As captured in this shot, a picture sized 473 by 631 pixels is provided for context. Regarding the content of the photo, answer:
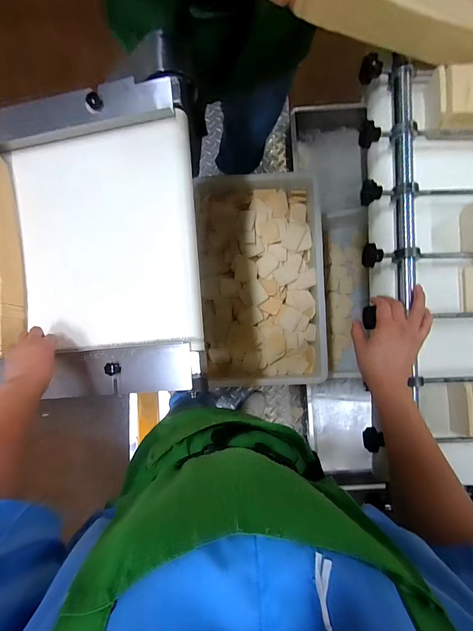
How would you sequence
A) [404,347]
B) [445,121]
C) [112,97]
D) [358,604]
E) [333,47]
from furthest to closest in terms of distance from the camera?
1. [333,47]
2. [112,97]
3. [445,121]
4. [404,347]
5. [358,604]

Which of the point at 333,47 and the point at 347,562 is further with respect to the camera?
the point at 333,47

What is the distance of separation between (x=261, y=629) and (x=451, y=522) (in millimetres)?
290

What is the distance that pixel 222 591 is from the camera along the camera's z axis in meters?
0.166

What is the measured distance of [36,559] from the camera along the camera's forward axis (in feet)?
0.817

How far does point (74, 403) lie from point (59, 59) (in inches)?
74.53

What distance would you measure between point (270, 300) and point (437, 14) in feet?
2.213

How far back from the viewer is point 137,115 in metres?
0.622

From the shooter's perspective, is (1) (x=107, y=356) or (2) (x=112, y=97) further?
(2) (x=112, y=97)

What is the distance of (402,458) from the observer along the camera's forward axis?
38.5cm

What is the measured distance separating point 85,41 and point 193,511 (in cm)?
248.7

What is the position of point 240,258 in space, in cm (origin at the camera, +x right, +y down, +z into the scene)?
(1.0, -16.9, 103.3)

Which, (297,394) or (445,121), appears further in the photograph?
(297,394)

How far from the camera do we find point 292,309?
1060 mm

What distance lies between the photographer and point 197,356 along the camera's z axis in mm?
546

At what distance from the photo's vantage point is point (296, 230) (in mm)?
1082

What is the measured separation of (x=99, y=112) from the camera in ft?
2.045

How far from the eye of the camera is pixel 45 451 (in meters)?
1.520

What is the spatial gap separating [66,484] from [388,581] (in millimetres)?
1793

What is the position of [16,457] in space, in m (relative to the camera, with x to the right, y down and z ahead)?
(-0.292, 0.190, 0.393)

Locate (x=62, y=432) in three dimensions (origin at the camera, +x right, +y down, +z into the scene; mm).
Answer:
(-892, 608, 1539)

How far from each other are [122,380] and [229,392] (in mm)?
883

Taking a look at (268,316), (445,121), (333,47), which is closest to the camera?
(445,121)
